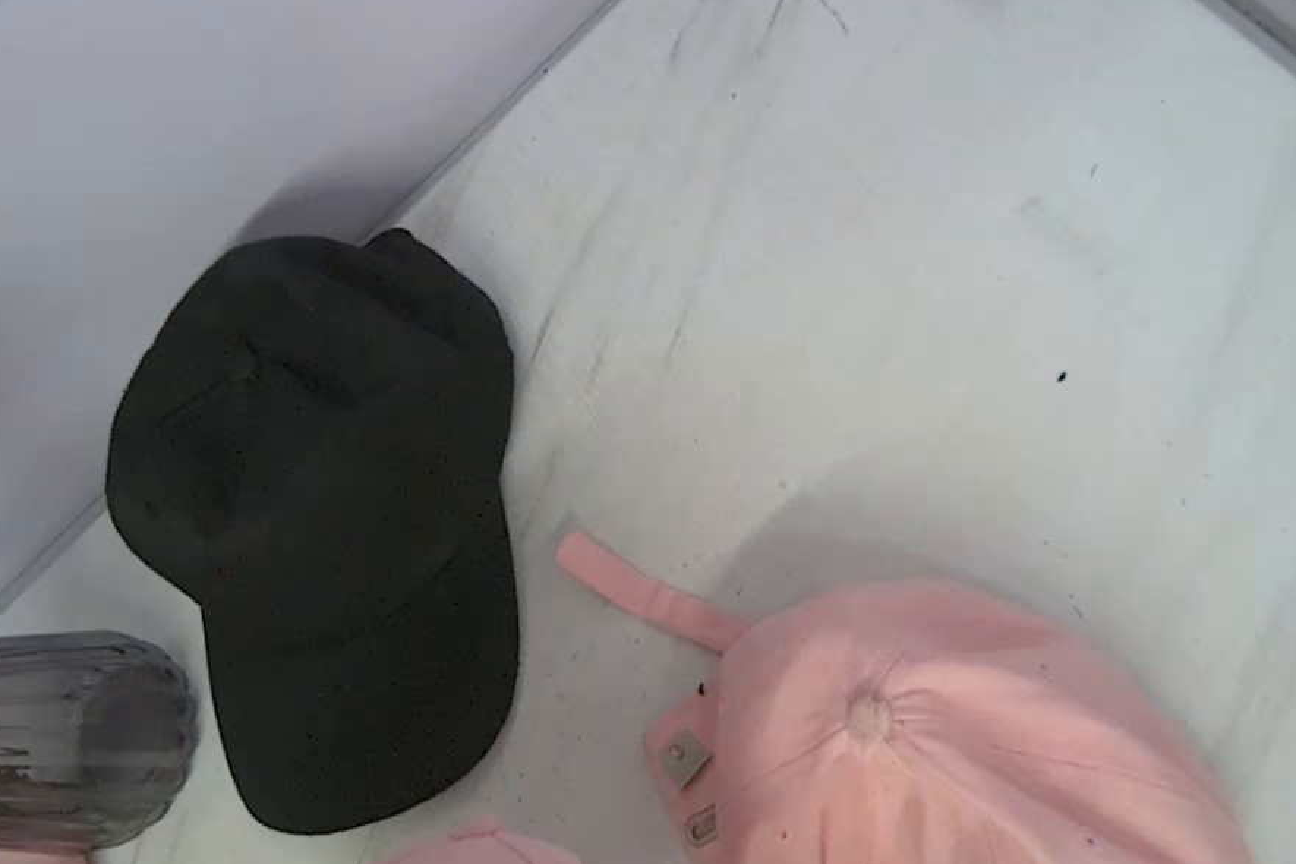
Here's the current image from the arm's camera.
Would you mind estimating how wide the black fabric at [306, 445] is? approx. 6.8 in
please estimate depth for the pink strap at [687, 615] approx. 17.3 in
